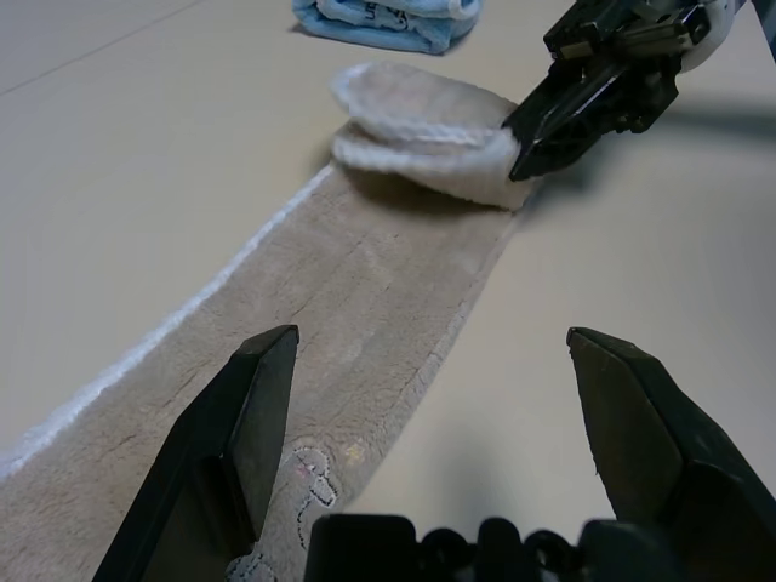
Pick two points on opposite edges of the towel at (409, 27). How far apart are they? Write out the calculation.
Physical span: about 16.5 cm
Endpoints: (303, 27), (472, 27)
Span in the image = 472 - 303 = 169 px
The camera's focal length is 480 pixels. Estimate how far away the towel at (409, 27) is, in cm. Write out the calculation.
Distance from the camera = focal length * physical span / span in the image = 480 * 16.5 / 169 = 46.9 cm
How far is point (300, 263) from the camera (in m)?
0.240
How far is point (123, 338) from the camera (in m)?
0.223
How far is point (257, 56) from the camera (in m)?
0.434
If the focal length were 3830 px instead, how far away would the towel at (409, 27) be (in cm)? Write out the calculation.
Distance from the camera = focal length * physical span / span in the image = 3830 * 16.5 / 169 = 373.9 cm
